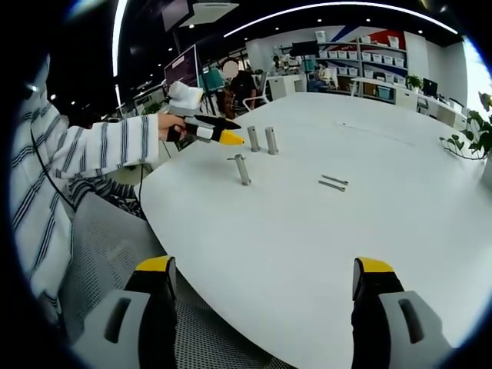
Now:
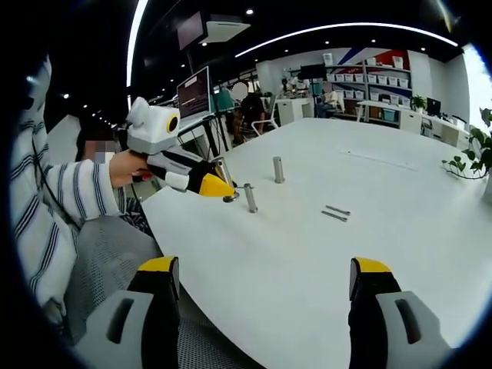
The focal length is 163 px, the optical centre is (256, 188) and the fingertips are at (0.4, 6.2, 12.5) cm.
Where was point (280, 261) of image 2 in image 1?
[276, 234]
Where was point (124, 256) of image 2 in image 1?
[120, 244]
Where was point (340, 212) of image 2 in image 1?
[338, 182]
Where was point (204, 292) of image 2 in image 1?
[199, 270]
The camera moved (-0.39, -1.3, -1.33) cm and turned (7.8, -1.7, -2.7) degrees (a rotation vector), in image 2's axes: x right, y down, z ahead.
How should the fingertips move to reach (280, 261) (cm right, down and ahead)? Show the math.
Same point in image 1: (276, 234)
Lens distortion: small
Corrected for the turn = (276, 234) rotated by (-7.8, 1.7, 2.7) degrees = (279, 260)
Shift in x = 279 - 280 = -1 px, too small to triangulate
Depth by eye ≈ 22.2 cm
Right of the camera ≈ 3.5 cm
Down from the camera ≈ 10.9 cm
From the fingertips = (right, down, depth) - fingertips = (3.5, 10.9, 22.2) - (0.4, 6.2, 12.5) = (3.1, 4.7, 9.7) cm
Between the fingers? no
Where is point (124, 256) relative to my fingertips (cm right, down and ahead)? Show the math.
Same point in image 1: (120, 244)
Lens distortion: too large to triangulate
Depth by eye ≈ 19.6 cm
Right of the camera ≈ -23.0 cm
Down from the camera ≈ 11.9 cm
From the fingertips = (right, down, depth) - fingertips = (-23.0, 11.9, 19.6) - (0.4, 6.2, 12.5) = (-23.4, 5.7, 7.1) cm
Between the fingers? no
